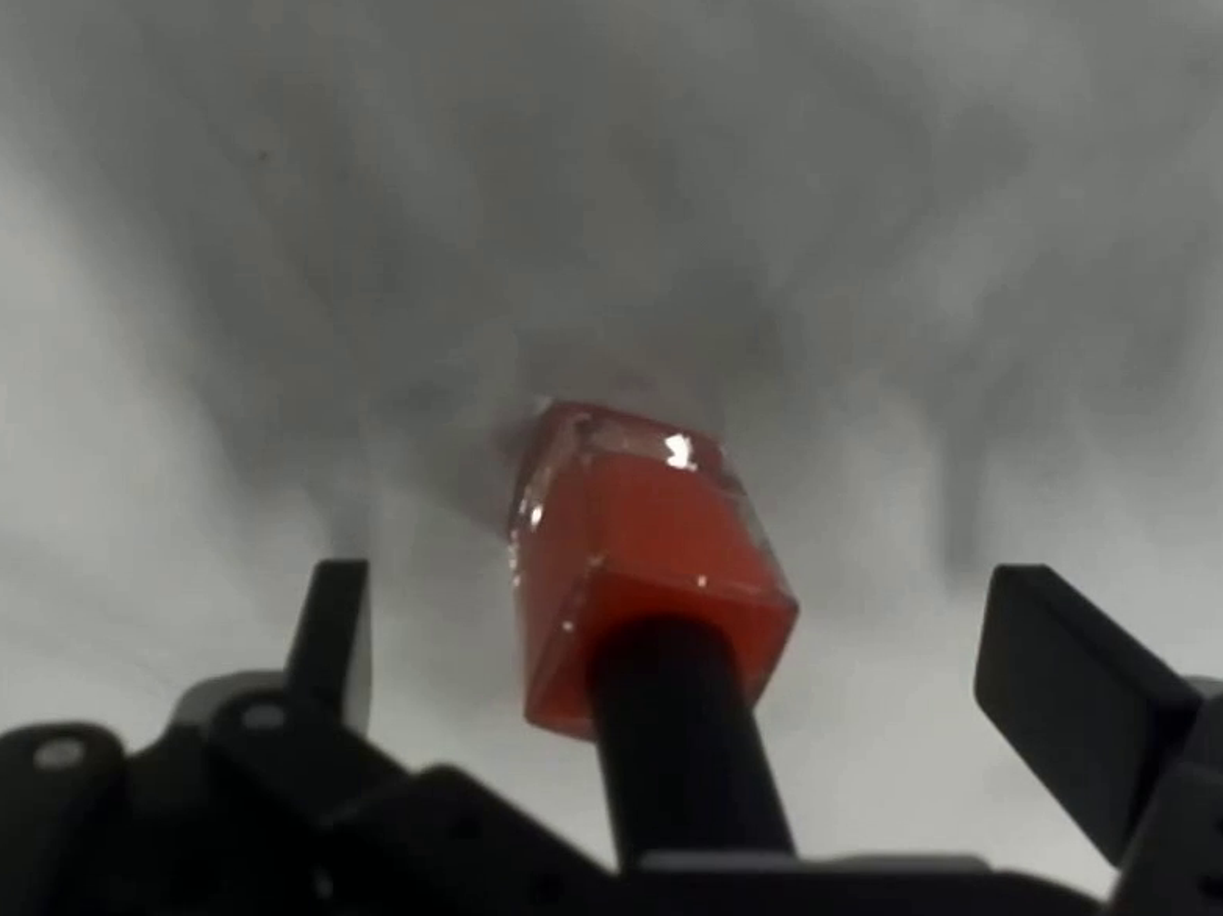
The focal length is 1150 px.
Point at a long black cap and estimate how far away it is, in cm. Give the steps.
Pixel: (685, 749)
Edge pixels: (600, 762), (758, 730)
Apparent size = sqrt((758 - 600)^2 + (762 - 730)^2) = 161 px
Actual size ≈ 1.7 cm
Distance from the camera = focal length * actual size / apparent size = 1150 * 1.7 / 161 = 12.1 cm
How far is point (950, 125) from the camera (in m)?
0.150
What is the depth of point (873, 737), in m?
0.197
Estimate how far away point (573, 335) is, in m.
0.163
